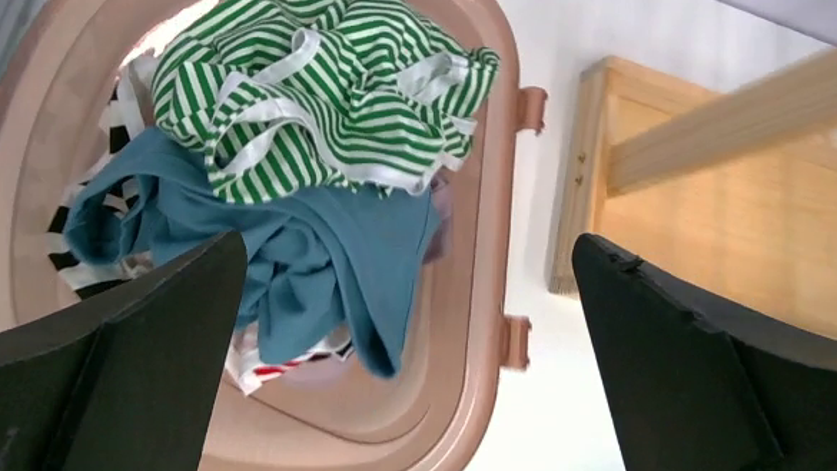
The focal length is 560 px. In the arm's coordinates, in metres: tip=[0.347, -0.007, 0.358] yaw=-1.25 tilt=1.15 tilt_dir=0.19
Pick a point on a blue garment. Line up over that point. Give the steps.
Blue garment: at (335, 255)
Where the gripper would land: (320, 284)
Gap right in the picture ≈ 0.008 m
Gap up in the picture ≈ 0.018 m
Picture right, in the arm's axes = (cos(yaw), sin(yaw)) = (cos(-1.25), sin(-1.25)) = (0.315, -0.949)
Picture up, in the arm's axes = (-sin(yaw), cos(yaw)) = (0.949, 0.315)
Move = gap right * picture right + gap up * picture up = 0.008 * (0.315, -0.949) + 0.018 * (0.949, 0.315) = (0.020, -0.002) m
Target = tip + move = (0.347, -0.007) + (0.020, -0.002) = (0.367, -0.009) m
Length of the move = sqrt(0.020^2 + (-0.002)^2) = 0.02010 m
Already lined up (within 0.02 m)? 0.02010 >= 0.02, so no
